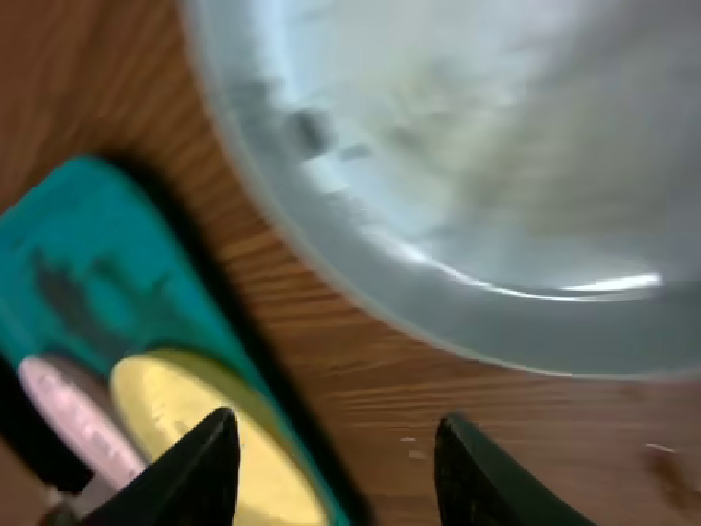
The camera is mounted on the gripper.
Q1. How far away does the plate at (530, 146) sit from the point where this was shot?
A) 0.076 m B) 0.129 m
A1. B)

Q2. Find the gripper-frame vertical offset from the pointing axis to the plate at (530, 146).
A) 0.046 m up B) 0.046 m down
A2. A)

Q3. Should the hand be moved left or right to match up with the plate at (530, 146)?
A) left B) right
A3. B)

